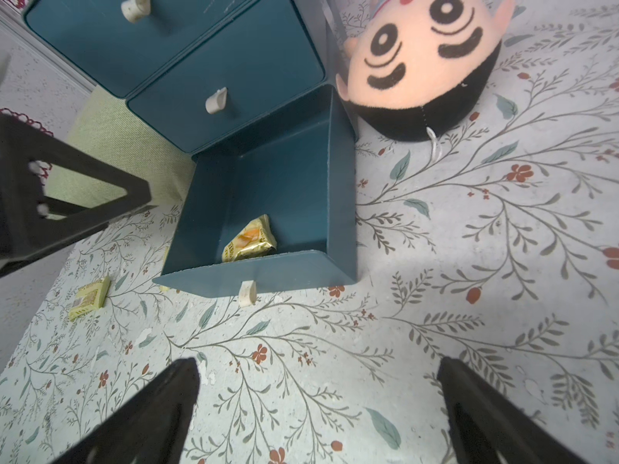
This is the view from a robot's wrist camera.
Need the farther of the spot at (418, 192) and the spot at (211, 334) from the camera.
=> the spot at (211, 334)
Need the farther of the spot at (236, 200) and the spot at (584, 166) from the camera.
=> the spot at (236, 200)
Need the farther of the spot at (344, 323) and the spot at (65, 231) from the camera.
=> the spot at (344, 323)
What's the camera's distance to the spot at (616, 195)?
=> 155 mm
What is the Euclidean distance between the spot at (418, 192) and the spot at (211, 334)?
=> 245 mm
